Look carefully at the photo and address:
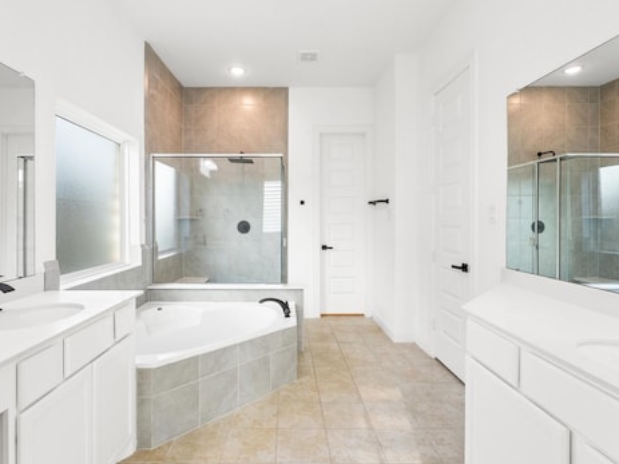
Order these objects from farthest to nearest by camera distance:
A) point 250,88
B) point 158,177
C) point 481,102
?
1. point 250,88
2. point 158,177
3. point 481,102

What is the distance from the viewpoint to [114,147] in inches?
109

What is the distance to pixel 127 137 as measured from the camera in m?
2.73

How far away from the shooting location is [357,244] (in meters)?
4.43

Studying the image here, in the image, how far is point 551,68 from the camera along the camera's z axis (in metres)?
1.71

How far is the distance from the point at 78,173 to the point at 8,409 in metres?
1.79

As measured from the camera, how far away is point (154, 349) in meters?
2.67

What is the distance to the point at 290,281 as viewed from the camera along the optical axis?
423cm

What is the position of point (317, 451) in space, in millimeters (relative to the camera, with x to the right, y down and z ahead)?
(33, 1164, 1905)

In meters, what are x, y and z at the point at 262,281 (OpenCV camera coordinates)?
(-0.50, 0.50, 3.56)

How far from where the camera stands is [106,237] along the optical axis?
8.73 feet

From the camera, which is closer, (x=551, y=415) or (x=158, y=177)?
(x=551, y=415)

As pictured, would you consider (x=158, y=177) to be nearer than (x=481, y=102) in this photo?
No

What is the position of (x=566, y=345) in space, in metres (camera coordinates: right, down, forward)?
(0.78, 0.34, 1.13)

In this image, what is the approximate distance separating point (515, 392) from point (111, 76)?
296cm

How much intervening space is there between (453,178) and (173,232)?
2.67 m

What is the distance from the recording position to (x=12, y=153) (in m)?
1.51

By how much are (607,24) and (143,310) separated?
3.34 m

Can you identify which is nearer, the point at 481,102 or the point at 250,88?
the point at 481,102

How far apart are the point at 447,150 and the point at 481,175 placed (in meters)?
0.59

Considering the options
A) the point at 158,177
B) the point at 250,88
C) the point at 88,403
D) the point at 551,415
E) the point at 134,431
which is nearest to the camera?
the point at 551,415

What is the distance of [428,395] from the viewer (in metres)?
2.53

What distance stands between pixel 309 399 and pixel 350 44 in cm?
299
